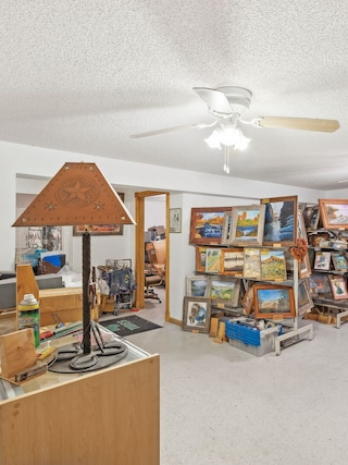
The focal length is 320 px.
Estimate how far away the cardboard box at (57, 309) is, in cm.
177.8
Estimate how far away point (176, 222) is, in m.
4.781
